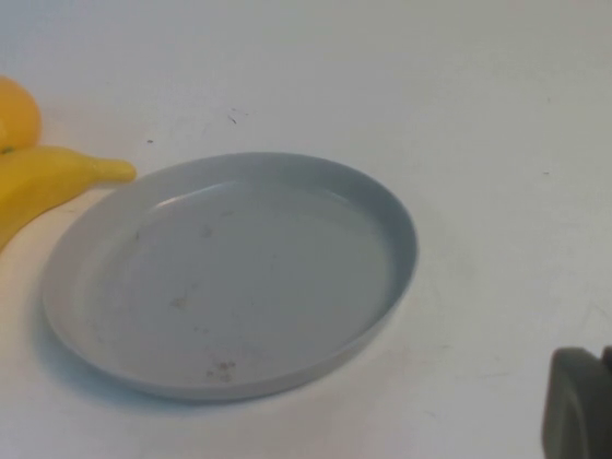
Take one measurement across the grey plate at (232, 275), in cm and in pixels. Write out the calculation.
Actual span ≈ 18.0 cm
Edge pixels: (45, 304), (417, 249)
Span in the image = √((417 - 45)² + (304 - 249)²) = 376 px
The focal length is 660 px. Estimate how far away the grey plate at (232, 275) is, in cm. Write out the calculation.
Depth = focal length · actual span / span in the image = 660 · 18.0 / 376 = 31.6 cm
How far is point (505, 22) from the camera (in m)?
0.595
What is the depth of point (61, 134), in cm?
44.7
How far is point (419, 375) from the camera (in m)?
0.289
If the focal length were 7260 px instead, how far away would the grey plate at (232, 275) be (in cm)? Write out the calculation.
Depth = focal length · actual span / span in the image = 7260 · 18.0 / 376 = 347.6 cm
